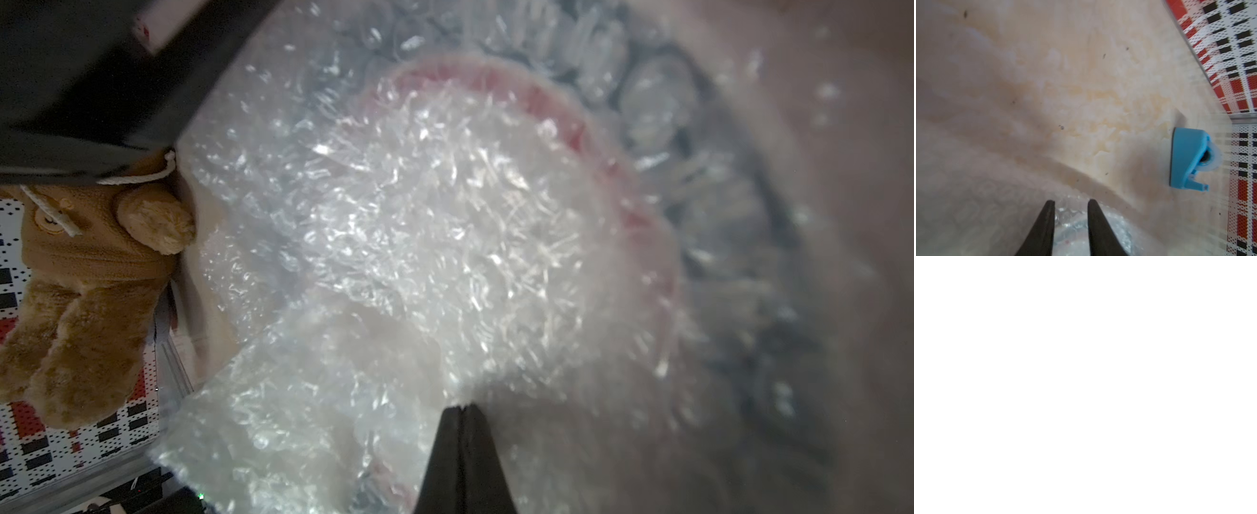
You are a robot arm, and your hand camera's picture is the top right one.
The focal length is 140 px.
Laterally, the blue tape dispenser at [1189, 158] lies away from the gripper tips by 19.4 centimeters to the right.
Along the tool axis, the blue tape dispenser at [1189, 158] sits beyond the tool tip by 12.1 centimeters.
